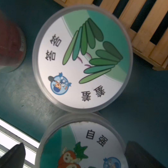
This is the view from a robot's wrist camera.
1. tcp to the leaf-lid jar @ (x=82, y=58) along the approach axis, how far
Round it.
Still 3 cm.
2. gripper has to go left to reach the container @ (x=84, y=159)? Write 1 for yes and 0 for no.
0
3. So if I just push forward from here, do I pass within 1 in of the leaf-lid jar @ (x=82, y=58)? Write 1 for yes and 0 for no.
0
